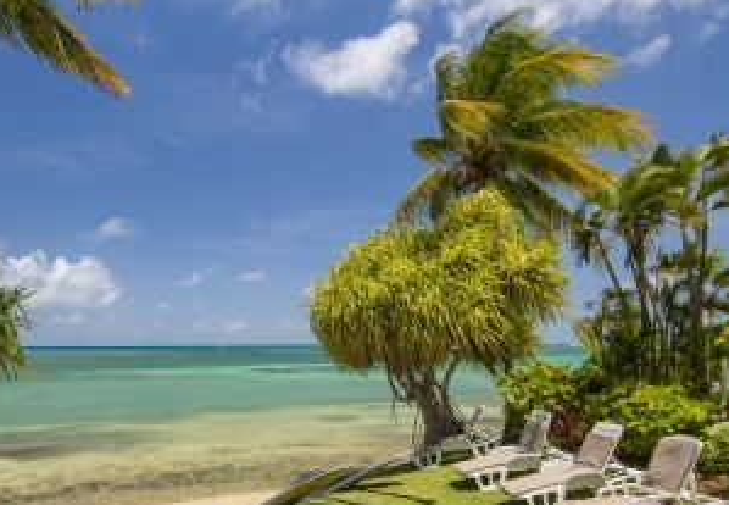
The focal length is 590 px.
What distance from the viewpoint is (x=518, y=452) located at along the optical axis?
1116 cm

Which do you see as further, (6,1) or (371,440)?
(371,440)

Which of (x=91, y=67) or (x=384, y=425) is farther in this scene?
(x=384, y=425)

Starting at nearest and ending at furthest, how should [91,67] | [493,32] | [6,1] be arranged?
[6,1] < [91,67] < [493,32]

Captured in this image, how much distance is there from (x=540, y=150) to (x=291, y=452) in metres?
12.5

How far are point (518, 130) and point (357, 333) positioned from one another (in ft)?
26.0

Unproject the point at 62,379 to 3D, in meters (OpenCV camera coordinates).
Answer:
(-33.80, 14.30, 60.81)

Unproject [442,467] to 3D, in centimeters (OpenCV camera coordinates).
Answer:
(166, 487, 1297)

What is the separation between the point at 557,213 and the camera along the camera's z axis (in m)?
17.7

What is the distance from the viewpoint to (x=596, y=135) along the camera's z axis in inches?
678

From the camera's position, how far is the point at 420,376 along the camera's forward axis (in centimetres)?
1440

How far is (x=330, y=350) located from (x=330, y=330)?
537 millimetres

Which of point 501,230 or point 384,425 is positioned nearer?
point 501,230

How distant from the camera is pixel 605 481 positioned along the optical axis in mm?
8921

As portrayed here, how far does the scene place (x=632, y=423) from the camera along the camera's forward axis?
436 inches

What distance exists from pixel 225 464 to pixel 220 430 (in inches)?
291

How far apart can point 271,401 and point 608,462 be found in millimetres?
30788

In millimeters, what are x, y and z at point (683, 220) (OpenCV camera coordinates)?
(6785, -549, 13753)

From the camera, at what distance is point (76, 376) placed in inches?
2563

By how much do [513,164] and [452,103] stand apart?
9.48ft

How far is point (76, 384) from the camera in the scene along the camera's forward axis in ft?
175

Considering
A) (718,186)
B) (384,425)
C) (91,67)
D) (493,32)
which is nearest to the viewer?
(91,67)

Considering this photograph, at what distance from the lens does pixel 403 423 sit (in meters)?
27.3
